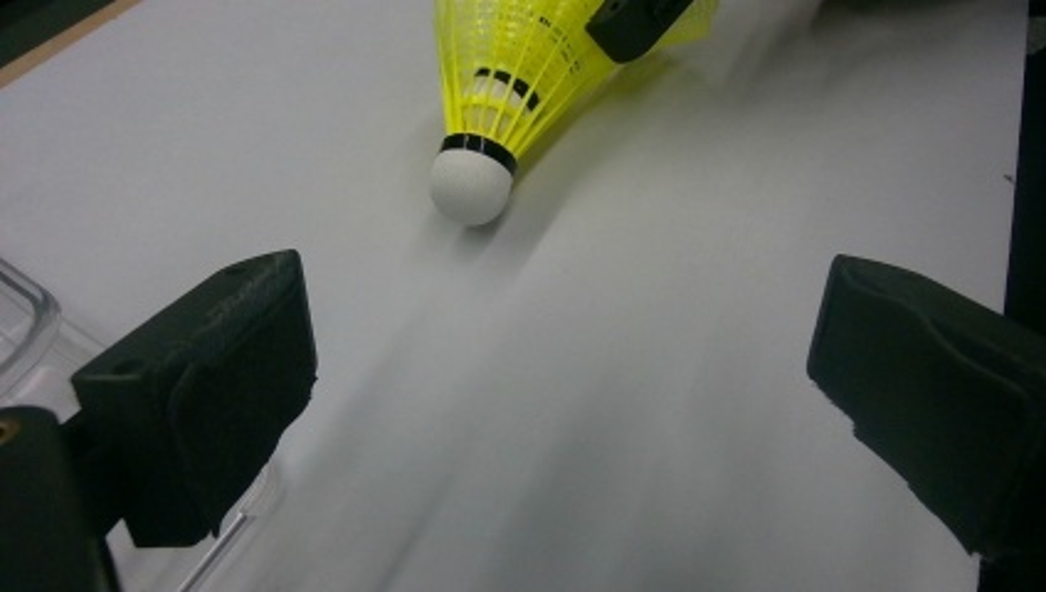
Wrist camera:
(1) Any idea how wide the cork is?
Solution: 1.1 in
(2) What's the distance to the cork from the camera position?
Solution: 6.9 in
